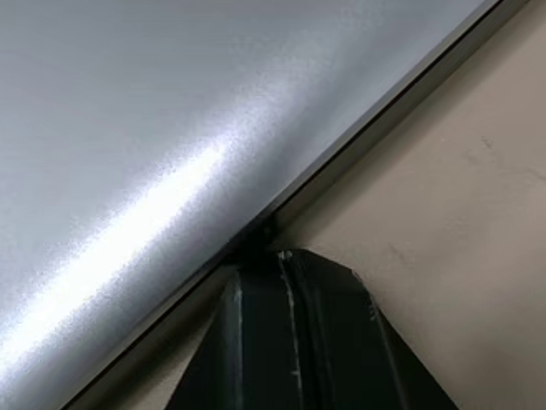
depth at the spot at (271, 110):
93 millimeters.
depth of the spot at (271, 120):
93 millimeters.
the spot at (365, 32) camera depth:
96 millimeters.
point-to-point distance the spot at (203, 362)–the spot at (271, 110):
38 millimeters.
the spot at (538, 274) camera distance:
100 millimeters.
the spot at (359, 32) depth:
96 millimeters.
the spot at (103, 85) camera range:
95 millimeters.
